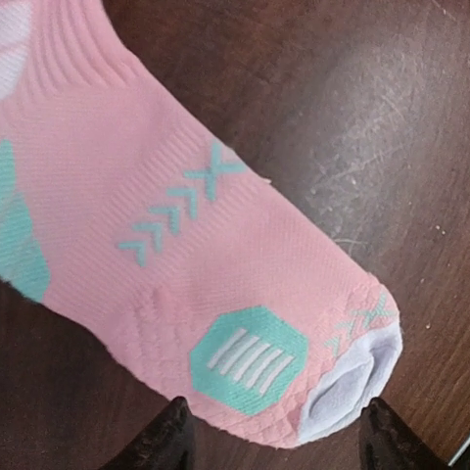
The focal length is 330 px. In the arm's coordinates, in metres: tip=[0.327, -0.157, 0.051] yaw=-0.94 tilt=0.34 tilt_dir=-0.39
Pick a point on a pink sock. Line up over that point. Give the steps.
Pink sock: at (96, 196)
Where the gripper would land: (251, 357)
Offset right in the image: about -0.050 m
Offset up in the image: about 0.067 m
Image right, in the arm's axes = (cos(yaw), sin(yaw)) = (cos(-0.94), sin(-0.94)) = (0.590, -0.808)
Image up, in the arm's axes = (-sin(yaw), cos(yaw)) = (0.808, 0.590)
Move = offset right * image right + offset up * image up = -0.050 * (0.590, -0.808) + 0.067 * (0.808, 0.590) = (0.025, 0.080) m
New position = tip + move = (0.327, -0.157) + (0.025, 0.080) = (0.352, -0.077) m
Distance to move = sqrt(0.025^2 + 0.080^2) = 0.084 m
Lined up before the move (within 0.02 m)? 0.084 >= 0.02, so no
